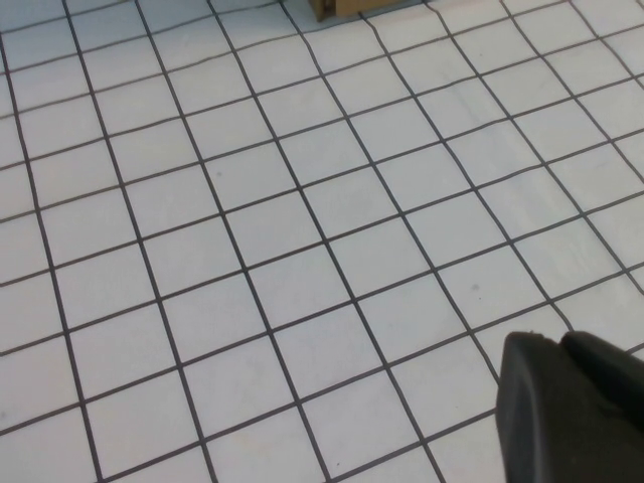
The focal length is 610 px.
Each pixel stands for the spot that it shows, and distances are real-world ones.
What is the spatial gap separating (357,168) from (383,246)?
5.3 centimetres

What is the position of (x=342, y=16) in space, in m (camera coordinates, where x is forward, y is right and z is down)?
(0.416, 0.019, -0.158)

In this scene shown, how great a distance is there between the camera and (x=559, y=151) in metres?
0.365

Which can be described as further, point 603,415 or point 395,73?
point 395,73

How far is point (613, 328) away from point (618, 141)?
12.4cm

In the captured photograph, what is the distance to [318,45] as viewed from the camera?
40.4cm

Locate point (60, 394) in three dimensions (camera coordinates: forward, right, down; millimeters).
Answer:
(292, -121, 69)

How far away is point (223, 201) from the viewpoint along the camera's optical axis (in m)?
0.345

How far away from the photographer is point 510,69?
396 millimetres

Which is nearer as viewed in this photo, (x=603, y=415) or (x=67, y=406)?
(x=603, y=415)

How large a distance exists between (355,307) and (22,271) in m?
0.176

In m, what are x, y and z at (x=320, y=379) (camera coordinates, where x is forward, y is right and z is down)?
(0.297, 0.003, 0.064)

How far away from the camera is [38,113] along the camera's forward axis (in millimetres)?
374

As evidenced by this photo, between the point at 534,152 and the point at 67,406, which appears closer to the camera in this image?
the point at 67,406

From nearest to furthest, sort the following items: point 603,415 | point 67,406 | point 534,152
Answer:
point 603,415 → point 67,406 → point 534,152

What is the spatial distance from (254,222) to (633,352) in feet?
0.675

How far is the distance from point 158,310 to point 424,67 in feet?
0.746

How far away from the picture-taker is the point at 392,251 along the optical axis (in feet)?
1.088

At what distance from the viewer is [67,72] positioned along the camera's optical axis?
0.390 meters

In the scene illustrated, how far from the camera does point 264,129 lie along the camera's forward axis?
37.1 cm

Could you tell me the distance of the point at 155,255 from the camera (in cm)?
32.8

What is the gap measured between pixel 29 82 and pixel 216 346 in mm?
217

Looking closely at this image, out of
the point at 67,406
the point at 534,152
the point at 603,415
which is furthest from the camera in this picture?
the point at 534,152
